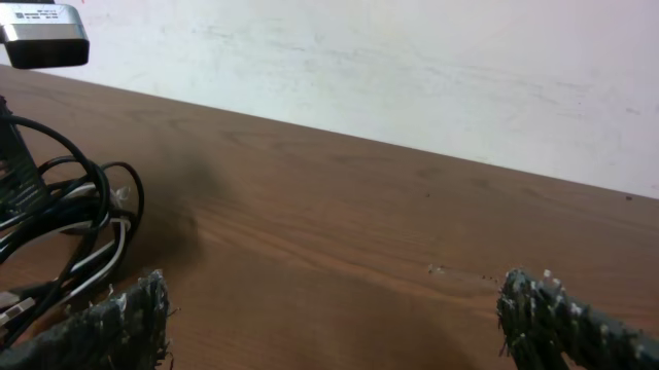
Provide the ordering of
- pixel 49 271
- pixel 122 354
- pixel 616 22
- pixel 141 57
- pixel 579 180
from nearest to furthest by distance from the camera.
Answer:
pixel 122 354
pixel 49 271
pixel 616 22
pixel 579 180
pixel 141 57

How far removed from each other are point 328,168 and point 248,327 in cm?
28.5

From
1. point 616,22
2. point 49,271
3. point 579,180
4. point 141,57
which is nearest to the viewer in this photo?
point 49,271

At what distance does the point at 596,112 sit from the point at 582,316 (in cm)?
58.8

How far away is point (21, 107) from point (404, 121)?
0.66 metres

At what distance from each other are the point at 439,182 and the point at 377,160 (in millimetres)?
102

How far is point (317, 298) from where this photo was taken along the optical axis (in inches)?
11.71

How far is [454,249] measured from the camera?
0.38 metres

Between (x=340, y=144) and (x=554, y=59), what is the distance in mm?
348

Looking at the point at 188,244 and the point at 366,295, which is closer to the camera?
the point at 366,295

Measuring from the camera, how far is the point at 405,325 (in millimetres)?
283

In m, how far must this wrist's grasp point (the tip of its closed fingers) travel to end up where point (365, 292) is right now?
0.23

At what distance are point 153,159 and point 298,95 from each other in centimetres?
27.2

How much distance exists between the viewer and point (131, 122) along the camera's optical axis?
564 mm

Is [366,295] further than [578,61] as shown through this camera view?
No

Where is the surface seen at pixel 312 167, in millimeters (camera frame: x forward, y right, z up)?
(501, -21, 25)

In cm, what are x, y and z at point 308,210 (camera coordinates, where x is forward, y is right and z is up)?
(40.8, -2.2, -3.2)

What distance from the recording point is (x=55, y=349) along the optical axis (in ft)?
0.19

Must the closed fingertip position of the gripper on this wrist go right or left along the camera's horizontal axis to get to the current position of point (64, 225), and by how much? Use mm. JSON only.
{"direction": "left", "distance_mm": 167}

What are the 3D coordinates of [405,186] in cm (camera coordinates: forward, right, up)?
(48.4, 11.4, -0.4)

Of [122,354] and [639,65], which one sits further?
[639,65]

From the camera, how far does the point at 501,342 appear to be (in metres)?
0.28

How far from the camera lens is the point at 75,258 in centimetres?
25.6

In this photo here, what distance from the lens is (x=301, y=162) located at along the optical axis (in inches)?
20.04

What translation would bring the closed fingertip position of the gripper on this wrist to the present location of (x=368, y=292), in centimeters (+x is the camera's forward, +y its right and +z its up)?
(21.5, 3.9, -6.6)

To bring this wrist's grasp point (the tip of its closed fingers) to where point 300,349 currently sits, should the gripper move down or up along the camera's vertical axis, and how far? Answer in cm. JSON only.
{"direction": "down", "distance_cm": 9.3}

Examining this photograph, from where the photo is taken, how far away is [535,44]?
1.609ft
